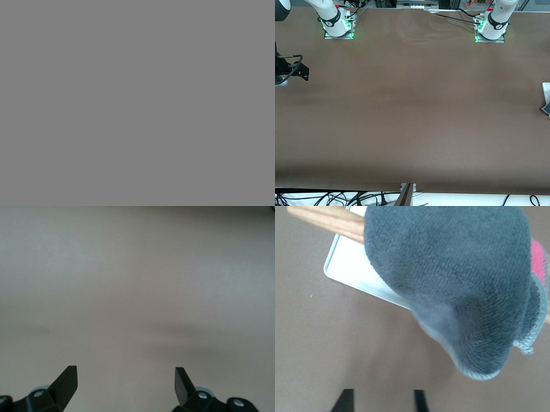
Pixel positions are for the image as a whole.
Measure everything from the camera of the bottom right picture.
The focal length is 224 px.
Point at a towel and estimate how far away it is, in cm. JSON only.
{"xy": [453, 274], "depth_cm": 9.0}
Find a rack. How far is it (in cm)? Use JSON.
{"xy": [326, 216], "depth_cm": 11.5}
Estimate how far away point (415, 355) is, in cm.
26.6
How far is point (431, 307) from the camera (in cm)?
10.8
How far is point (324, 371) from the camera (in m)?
0.257
